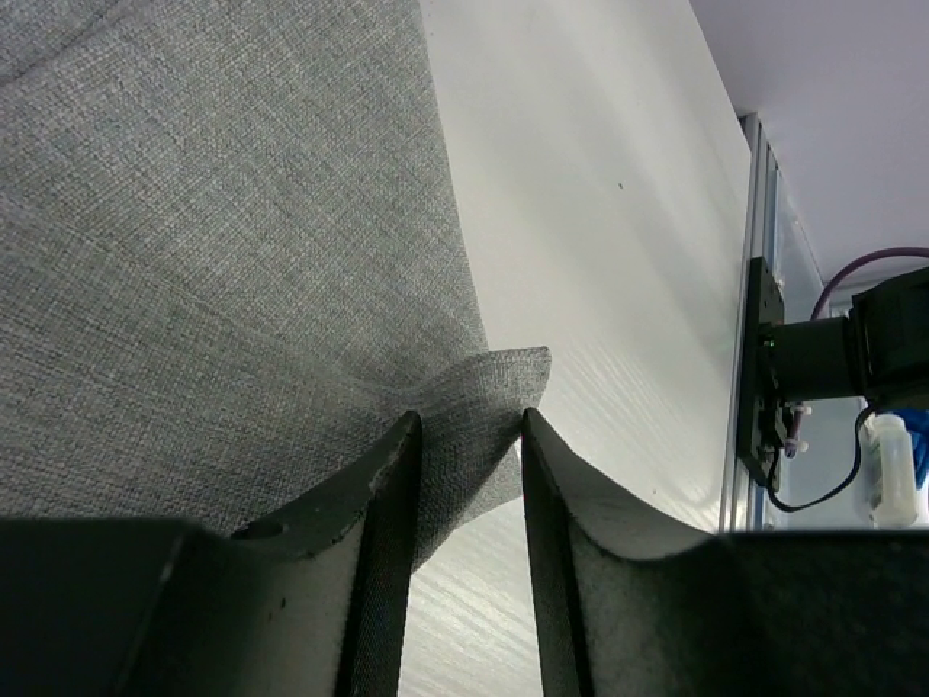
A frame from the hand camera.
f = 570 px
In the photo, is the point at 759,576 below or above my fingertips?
Below.
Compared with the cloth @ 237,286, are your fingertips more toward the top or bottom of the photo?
Bottom.
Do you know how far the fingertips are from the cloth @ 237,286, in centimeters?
6.6 centimeters.
